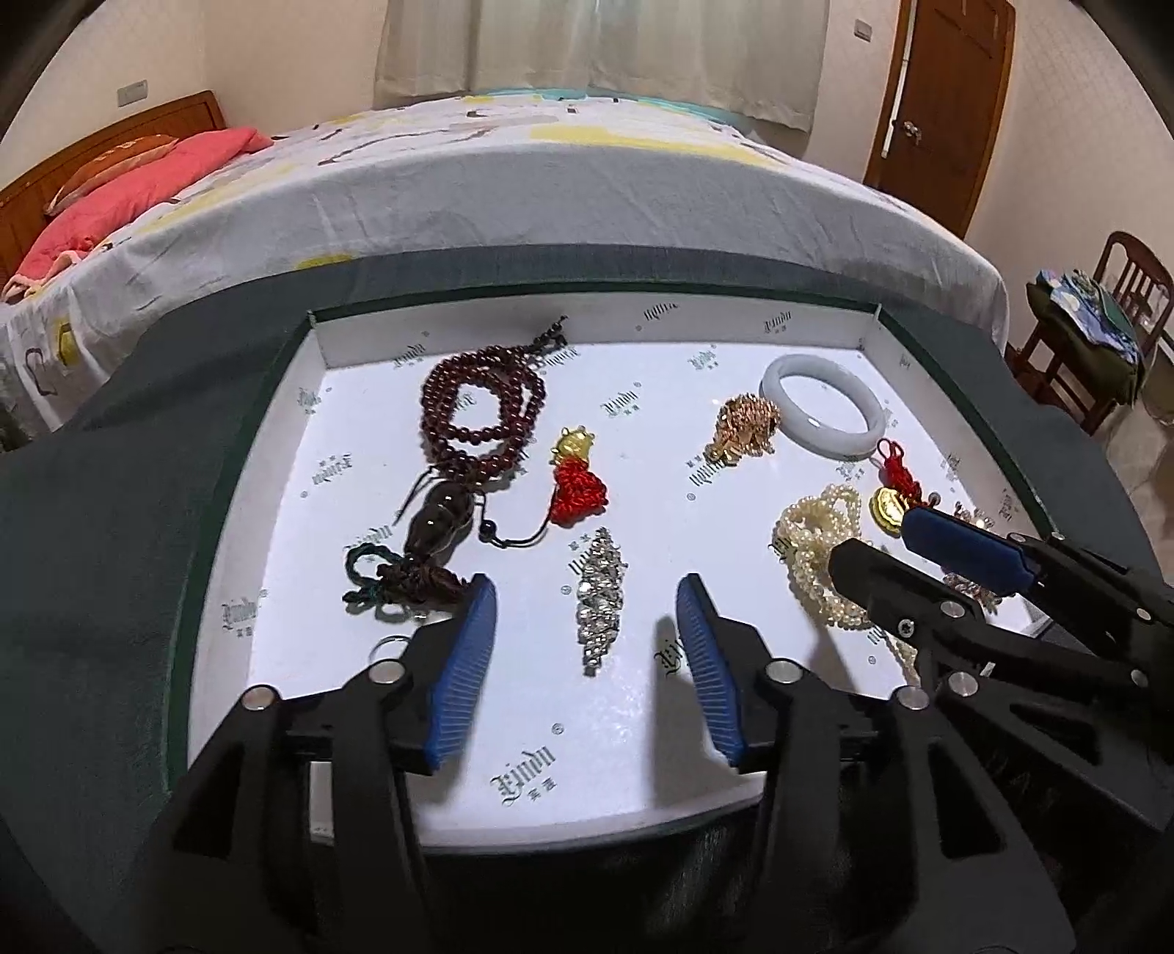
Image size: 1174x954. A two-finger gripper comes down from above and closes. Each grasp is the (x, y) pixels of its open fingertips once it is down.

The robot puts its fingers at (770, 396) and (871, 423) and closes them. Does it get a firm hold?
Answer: No

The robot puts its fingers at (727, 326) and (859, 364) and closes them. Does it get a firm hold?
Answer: No

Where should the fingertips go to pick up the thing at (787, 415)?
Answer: [[775, 354], [853, 476]]

